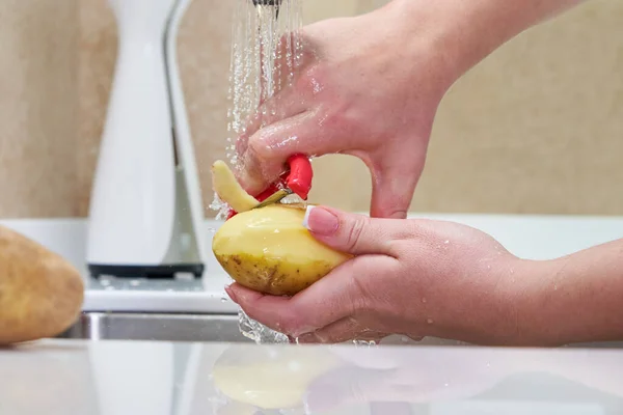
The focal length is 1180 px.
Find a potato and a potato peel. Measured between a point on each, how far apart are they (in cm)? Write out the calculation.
Potato: pixel (268, 243), depth ≈ 58.9 cm
Potato peel: pixel (231, 188), depth ≈ 62.1 cm
Gap in the image plane ≈ 3.5 cm
Depth gap = 62.1 − 58.9 = 3.2 cm
Straight-line distance = √(gap in the image plane² + depth gap²) = √(3.5² + 3.2²) = 4.7 cm
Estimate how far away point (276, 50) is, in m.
0.677
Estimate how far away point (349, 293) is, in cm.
59.4
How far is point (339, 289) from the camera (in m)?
0.592
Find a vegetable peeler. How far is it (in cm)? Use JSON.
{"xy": [288, 183], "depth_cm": 63.6}
